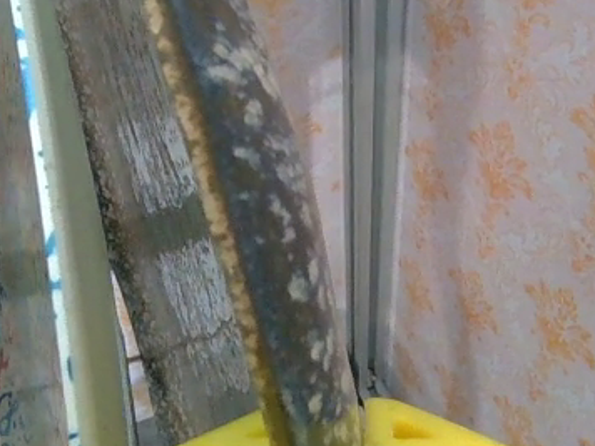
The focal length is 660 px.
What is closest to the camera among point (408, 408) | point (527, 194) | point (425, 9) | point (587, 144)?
point (408, 408)

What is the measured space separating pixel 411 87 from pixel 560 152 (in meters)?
0.144

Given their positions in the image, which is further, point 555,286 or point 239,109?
point 555,286

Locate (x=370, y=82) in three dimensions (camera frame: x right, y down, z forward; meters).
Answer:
(0.049, -0.094, 0.429)

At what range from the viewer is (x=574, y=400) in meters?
0.363

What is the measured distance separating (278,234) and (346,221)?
1.592 feet

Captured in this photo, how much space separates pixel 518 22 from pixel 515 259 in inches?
5.55

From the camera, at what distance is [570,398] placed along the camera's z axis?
36.6 cm

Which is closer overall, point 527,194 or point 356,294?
point 527,194

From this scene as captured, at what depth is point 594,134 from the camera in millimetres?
278

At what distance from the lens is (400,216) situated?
0.518 metres

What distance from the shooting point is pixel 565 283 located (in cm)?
33.6

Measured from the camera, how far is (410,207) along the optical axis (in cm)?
49.5

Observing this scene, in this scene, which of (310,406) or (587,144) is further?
(587,144)

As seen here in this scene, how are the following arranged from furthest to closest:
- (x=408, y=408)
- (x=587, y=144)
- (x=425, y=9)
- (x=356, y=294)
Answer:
1. (x=356, y=294)
2. (x=425, y=9)
3. (x=587, y=144)
4. (x=408, y=408)

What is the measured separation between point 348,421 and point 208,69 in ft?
0.121

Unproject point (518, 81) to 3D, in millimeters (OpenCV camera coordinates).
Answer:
(111, -71, 317)

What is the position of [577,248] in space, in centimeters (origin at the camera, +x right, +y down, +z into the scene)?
(13.9, 1.2, 31.6)

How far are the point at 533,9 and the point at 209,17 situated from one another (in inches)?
10.57

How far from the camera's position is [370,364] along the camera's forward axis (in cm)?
67.6

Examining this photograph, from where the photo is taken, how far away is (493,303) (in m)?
0.418

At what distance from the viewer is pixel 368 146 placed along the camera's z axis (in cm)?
46.9

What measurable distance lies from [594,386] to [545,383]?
0.049 metres
